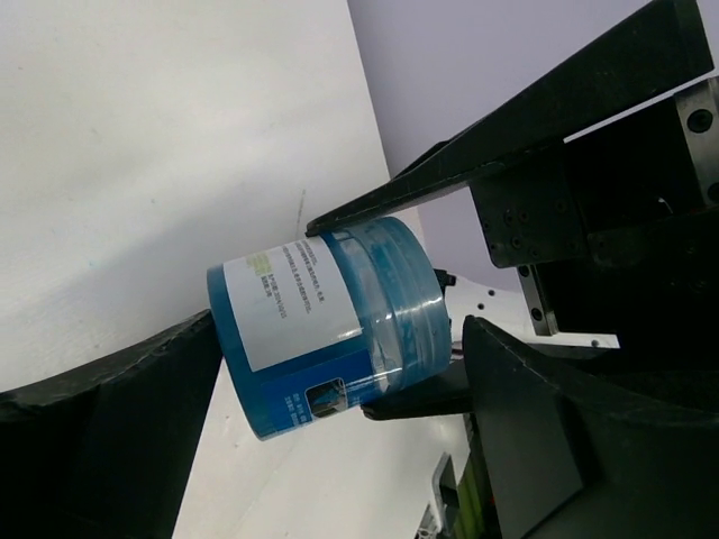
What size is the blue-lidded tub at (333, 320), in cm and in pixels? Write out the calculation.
Actual size ≈ 6.9 cm
Opposite edges: (226, 357), (438, 286)
Size in the image = √((438 - 226)² + (357 - 286)²) = 224 px
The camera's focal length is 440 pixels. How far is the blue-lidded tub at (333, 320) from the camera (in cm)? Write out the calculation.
Depth = focal length × actual size / size in the image = 440 × 6.9 / 224 = 13.6 cm
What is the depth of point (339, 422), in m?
0.554
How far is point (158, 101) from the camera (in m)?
0.348
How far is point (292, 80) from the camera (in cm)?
49.2
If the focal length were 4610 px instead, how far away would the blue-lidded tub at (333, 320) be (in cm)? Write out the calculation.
Depth = focal length × actual size / size in the image = 4610 × 6.9 / 224 = 142.0 cm
